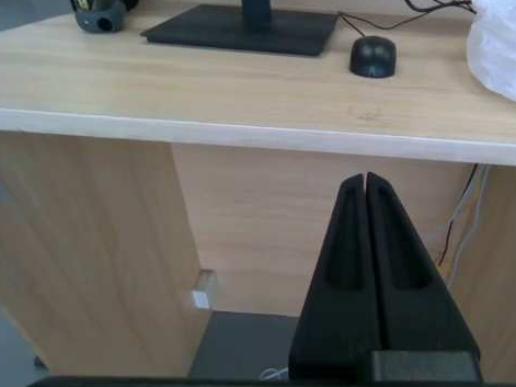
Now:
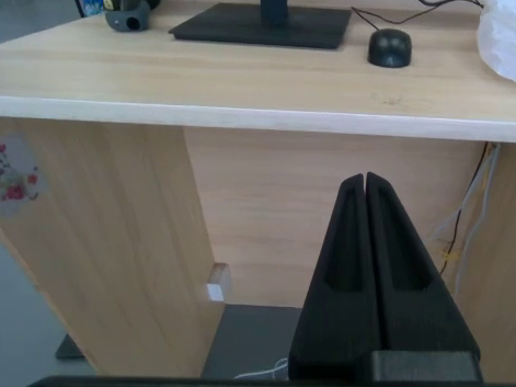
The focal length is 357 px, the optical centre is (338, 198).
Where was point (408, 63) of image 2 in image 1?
[391, 73]
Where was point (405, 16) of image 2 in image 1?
[395, 22]
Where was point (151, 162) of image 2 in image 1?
[132, 168]
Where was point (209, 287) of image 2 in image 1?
[194, 294]
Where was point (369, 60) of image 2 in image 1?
[351, 70]
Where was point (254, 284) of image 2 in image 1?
[242, 291]
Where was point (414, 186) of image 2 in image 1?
[406, 196]
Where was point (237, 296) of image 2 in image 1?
[224, 303]
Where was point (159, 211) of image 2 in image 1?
[140, 218]
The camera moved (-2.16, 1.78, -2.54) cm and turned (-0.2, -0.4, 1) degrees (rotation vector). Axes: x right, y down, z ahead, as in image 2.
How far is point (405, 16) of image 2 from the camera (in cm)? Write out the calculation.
Match in image 1: (395, 22)
Lens distortion: small
Without the rotation = (395, 22) rotated by (0.2, 0.4, -1) degrees = (395, 19)
Parallax in x = 395 − 405 = -10 px
Pixels from centre = 395 − 338 = 57 px
Depth = (focal length × move right − pixels from centre × move ahead) ÷ parallax = (357 × (-2.16) − 57 × (-2.54)) ÷ (-10) = (-771.12 − (-144.78)) ÷ (-10) = -626.34 ÷ (-10) = 62.6 cm
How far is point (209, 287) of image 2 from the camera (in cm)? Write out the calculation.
Match in image 1: (194, 294)
Lens distortion: small
Without the rotation = (194, 294) rotated by (0.2, 0.4, -1) degrees = (199, 295)
Parallax in x = 199 − 209 = -10 px
Pixels from centre = 199 − 338 = -139 px
Depth = (focal length × move right − pixels from centre × move ahead) ÷ parallax = (357 × (-2.16) − (-139) × (-2.54)) ÷ (-10) = (-771.12 − 353.06) ÷ (-10) = -1124.18 ÷ (-10) = 112.4 cm
